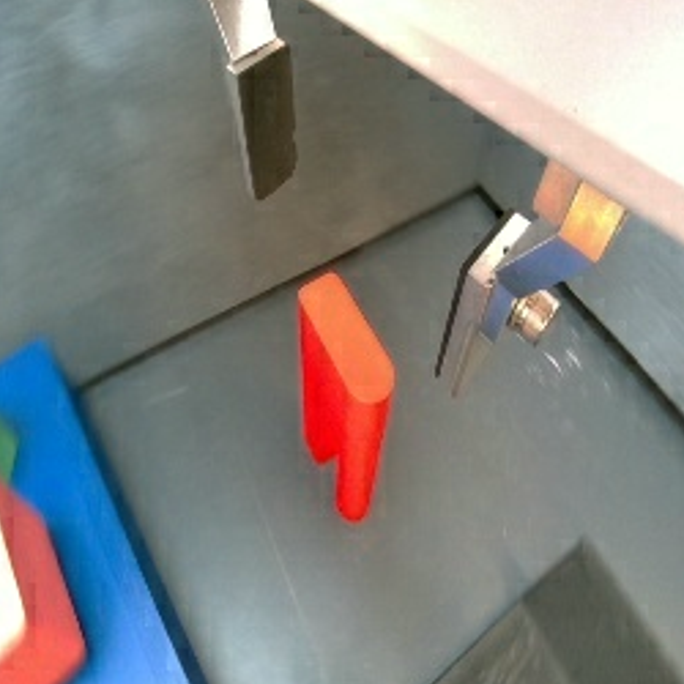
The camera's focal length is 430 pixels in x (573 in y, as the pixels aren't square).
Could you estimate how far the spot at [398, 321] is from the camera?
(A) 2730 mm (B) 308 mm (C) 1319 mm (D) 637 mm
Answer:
B
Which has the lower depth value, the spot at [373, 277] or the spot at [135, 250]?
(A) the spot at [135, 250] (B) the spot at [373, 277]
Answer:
A
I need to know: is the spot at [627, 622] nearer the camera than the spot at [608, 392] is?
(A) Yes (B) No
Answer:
A
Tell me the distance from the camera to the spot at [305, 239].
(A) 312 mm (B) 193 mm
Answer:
A
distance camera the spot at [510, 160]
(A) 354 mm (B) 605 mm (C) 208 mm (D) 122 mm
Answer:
A
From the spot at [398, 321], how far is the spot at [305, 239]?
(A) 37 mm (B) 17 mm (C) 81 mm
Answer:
C
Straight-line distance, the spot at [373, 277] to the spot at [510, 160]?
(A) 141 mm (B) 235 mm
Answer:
A
